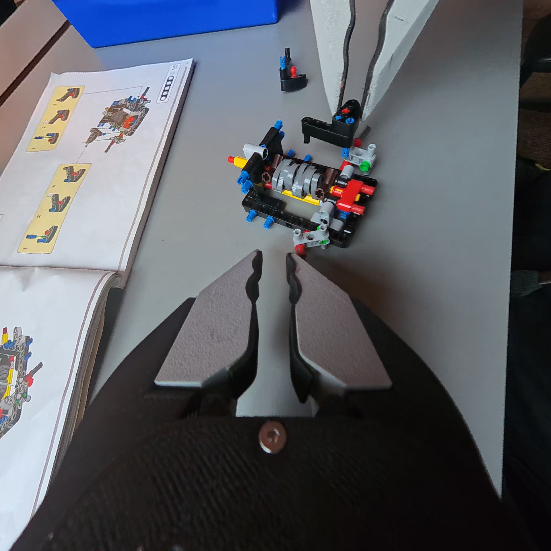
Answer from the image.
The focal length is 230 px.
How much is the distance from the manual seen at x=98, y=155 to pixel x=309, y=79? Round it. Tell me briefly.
Roughly 23 centimetres in a straight line.
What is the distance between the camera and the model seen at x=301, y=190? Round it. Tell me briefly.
Roughly 16 centimetres from the viewpoint.
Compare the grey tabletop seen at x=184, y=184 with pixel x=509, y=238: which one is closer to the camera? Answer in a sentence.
Pixel x=509, y=238 is nearer.
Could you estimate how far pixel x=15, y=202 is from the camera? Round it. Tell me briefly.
Roughly 23 centimetres.
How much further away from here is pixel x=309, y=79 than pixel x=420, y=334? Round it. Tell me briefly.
About 9 centimetres further away.
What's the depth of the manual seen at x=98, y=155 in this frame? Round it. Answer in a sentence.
The manual seen at x=98, y=155 sits about 24 centimetres away.
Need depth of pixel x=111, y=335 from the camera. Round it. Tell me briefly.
17 centimetres or so.
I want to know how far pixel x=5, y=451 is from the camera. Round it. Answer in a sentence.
The depth is 15 centimetres.
